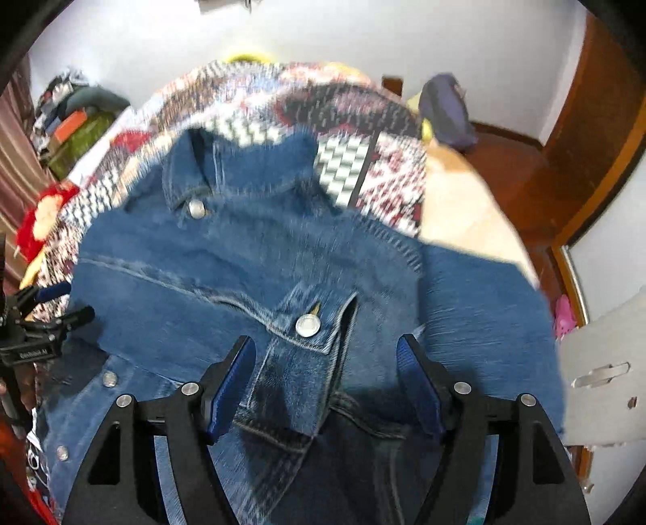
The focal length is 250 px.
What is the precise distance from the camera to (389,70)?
102.0 cm

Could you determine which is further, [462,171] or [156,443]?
[462,171]

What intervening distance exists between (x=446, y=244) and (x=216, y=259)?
213 millimetres

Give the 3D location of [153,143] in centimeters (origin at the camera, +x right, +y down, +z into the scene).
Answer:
(-32.8, -24.5, 33.9)

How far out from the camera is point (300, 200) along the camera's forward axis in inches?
9.08

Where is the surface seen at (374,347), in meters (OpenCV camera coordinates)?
(0.034, 0.053, 0.166)

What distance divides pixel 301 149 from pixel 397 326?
199 mm

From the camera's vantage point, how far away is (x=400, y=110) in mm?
348

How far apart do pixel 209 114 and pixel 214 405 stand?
44.4 centimetres

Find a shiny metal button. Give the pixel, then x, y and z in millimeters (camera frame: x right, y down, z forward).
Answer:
(308, 325), at (-12, 35, 164)

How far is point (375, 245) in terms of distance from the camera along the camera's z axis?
19.5cm

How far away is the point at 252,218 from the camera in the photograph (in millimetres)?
226

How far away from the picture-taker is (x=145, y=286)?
0.207 m

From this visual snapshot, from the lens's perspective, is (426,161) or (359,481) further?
(426,161)

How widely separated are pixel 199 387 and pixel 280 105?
0.418 meters

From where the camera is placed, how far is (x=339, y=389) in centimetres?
15.0

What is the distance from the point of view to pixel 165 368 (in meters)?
0.162

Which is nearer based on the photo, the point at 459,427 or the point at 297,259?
the point at 459,427
